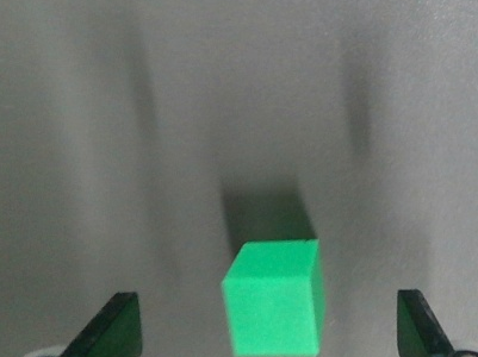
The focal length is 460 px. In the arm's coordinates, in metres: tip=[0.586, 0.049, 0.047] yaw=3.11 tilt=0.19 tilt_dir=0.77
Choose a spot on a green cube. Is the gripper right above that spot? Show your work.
Green cube: at (273, 289)
Spot straight below the gripper: (277, 301)
Error right in the picture ≈ -0.001 m
Error up in the picture ≈ 0.005 m
Picture right, in the arm's axes = (cos(yaw), sin(yaw)) = (cos(3.11), sin(3.11)) = (-1.000, 0.032)
Picture up, in the arm's axes = (-sin(yaw), cos(yaw)) = (-0.032, -1.000)
Move = error right * picture right + error up * picture up = -0.001 * (-1.000, 0.032) + 0.005 * (-0.032, -1.000) = (0.001, -0.005) m
New position = tip + move = (0.586, 0.049) + (0.001, -0.005) = (0.587, 0.044) m
Distance to move = sqrt(0.001^2 + (-0.005)^2) = 0.005 m
Lined up (within 0.02 m)? 0.005 < 0.02, so yes
